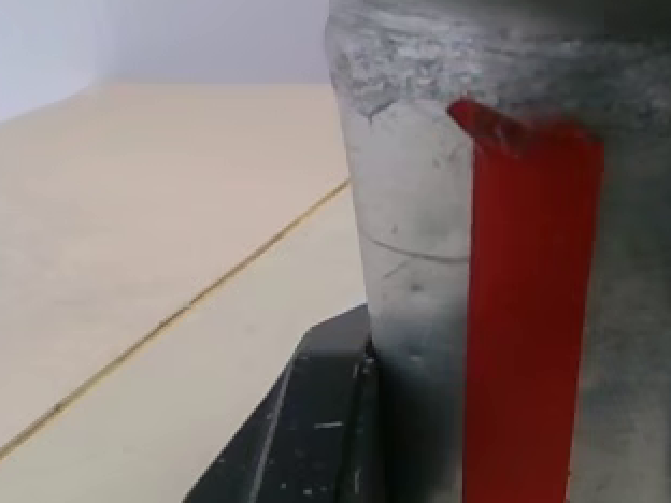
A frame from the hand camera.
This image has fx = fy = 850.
Query: how far between the jar at x=562, y=403 and the spot at x=87, y=340
Give it in inches.
Result: 12.1
Query: Is it the case that the spot at x=29, y=467 is closer to the camera than the spot at x=293, y=463? True or false?
Result: False.
Query: Which of these is closer to the viewer: the spot at x=659, y=74 or the spot at x=87, y=340?
Result: spot at x=659, y=74
Query: What's the depth to the jar at x=562, y=403, in inches?
Result: 2.6
